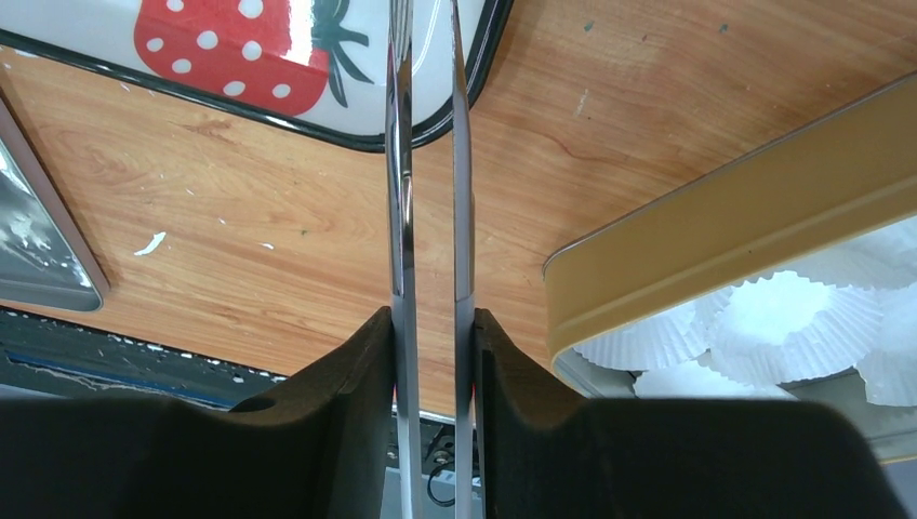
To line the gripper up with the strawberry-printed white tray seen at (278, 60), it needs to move 62 mm to the left.
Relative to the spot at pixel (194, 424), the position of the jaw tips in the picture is higher.
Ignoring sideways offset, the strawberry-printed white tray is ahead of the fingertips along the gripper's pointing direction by 90 mm.
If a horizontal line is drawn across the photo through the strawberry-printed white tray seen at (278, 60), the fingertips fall below it.
